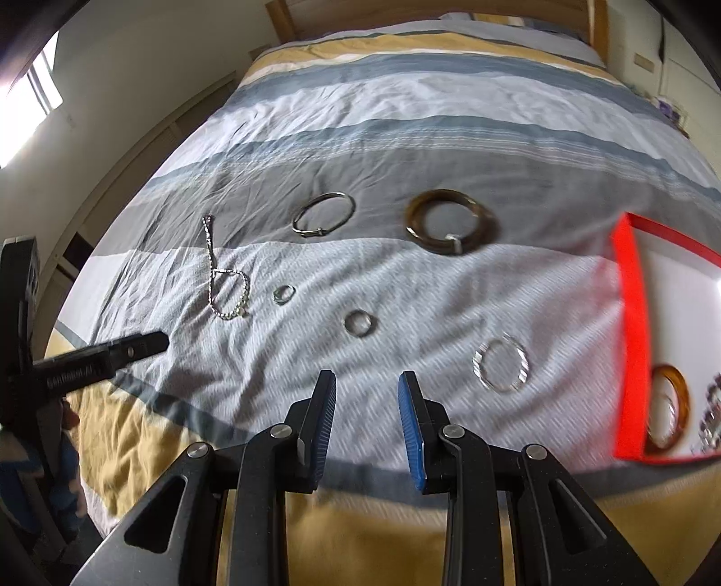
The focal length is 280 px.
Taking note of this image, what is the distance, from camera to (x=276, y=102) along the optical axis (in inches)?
22.98

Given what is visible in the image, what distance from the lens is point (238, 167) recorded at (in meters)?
0.390

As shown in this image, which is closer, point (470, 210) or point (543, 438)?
point (543, 438)

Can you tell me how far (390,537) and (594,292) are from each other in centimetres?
23.8

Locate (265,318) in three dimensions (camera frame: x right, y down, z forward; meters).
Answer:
(-0.088, 0.009, 0.228)

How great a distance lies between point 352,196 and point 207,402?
0.247m

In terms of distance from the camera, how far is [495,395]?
0.161 meters

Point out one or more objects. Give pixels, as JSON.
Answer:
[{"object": "thin silver bangle", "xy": [323, 214]}, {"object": "wooden headboard", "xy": [428, 11]}, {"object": "silver chain", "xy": [225, 288]}, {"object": "amber bangle", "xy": [666, 410]}, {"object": "brown bangle", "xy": [450, 222]}, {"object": "red box", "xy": [631, 342]}]

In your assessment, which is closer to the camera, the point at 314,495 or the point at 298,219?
the point at 314,495

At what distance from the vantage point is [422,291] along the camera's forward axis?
0.207 meters

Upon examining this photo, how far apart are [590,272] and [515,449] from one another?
162mm

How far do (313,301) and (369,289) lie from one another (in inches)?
1.85

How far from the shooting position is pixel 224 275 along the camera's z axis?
0.878ft

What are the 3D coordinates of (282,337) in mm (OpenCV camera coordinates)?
(-67, 24, 214)

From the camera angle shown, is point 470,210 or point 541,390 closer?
point 541,390

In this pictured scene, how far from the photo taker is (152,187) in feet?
1.649

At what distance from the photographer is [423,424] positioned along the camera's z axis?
0.082m

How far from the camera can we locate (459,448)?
0.069 metres
